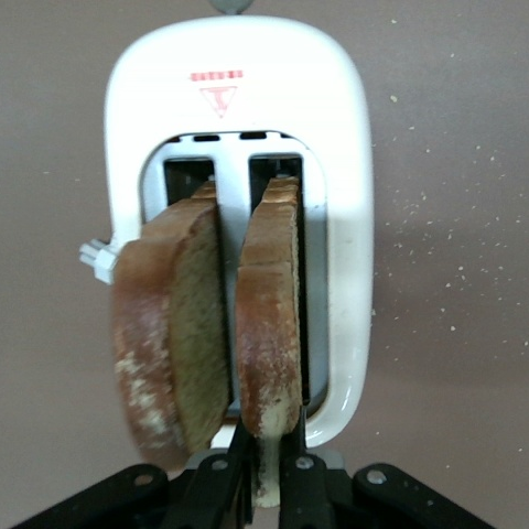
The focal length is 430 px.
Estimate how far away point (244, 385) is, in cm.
13.0
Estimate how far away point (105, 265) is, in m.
0.354
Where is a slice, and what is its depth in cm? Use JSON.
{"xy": [171, 364], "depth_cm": 14.6}
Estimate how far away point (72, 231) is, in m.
0.380
